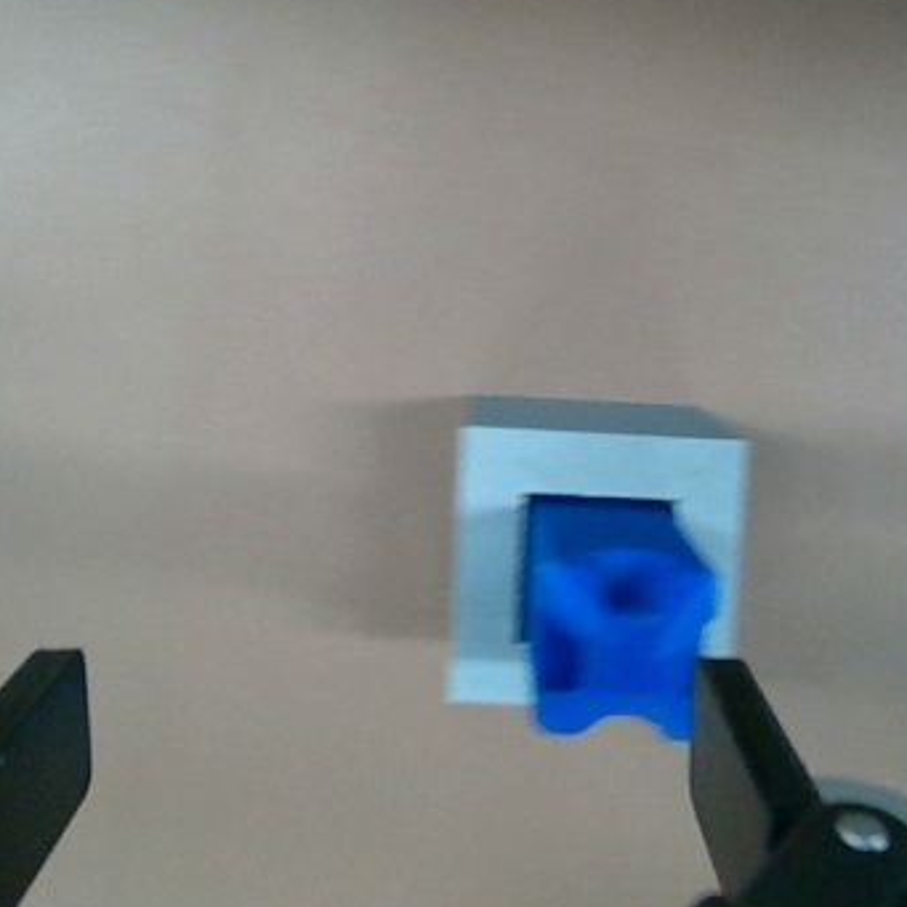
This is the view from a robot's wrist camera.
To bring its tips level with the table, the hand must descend 24.8 centimetres.
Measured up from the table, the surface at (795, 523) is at 0.0 centimetres.
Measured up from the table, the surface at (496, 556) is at 8.2 centimetres.
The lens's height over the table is 40.0 centimetres.
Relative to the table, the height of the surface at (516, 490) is 8.1 centimetres.
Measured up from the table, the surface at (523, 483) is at 8.1 centimetres.
